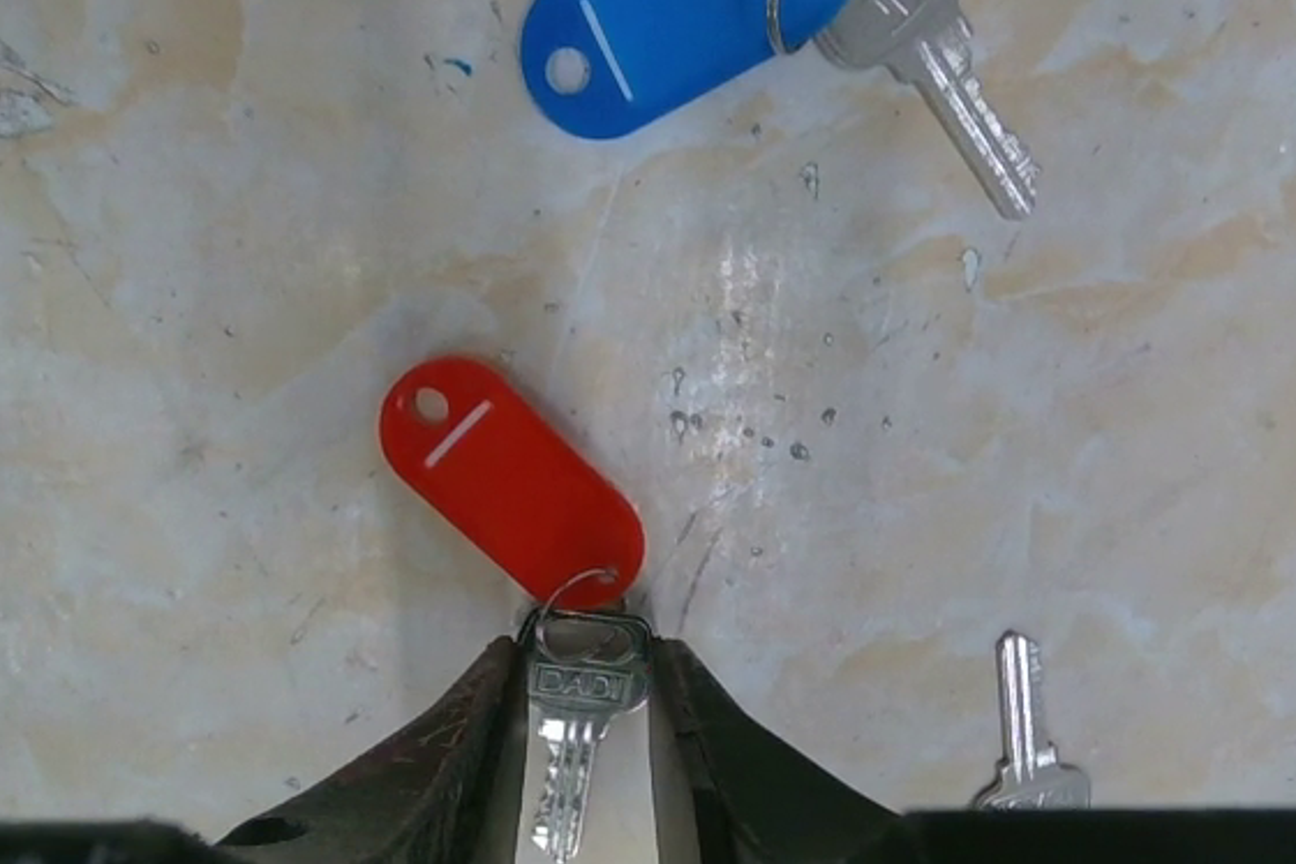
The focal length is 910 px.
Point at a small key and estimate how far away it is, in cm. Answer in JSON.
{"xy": [904, 24], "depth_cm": 12.9}
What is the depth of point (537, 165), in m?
0.13
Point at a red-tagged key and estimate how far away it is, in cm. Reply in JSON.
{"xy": [463, 440], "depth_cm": 13.9}
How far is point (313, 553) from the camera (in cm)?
14.5
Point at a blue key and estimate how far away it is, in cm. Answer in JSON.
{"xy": [622, 42], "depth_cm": 12.2}
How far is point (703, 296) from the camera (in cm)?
13.9
